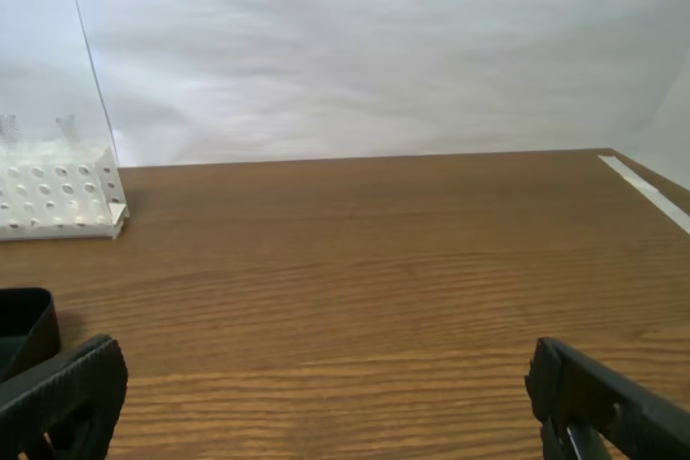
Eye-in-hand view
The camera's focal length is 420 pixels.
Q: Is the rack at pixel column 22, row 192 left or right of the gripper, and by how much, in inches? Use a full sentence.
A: The arm's lateral step to align the jaws with the rack at pixel column 22, row 192 is 12.6 inches left.
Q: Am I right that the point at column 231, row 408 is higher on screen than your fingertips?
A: No.
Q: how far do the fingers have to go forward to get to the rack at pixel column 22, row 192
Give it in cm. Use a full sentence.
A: Measured along the approach axis, the fingertips are short of the rack at pixel column 22, row 192 by 27.7 centimetres.
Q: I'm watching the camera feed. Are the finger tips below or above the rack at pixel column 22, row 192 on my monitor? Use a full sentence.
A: In the camera image, the finger tips are below the rack at pixel column 22, row 192.
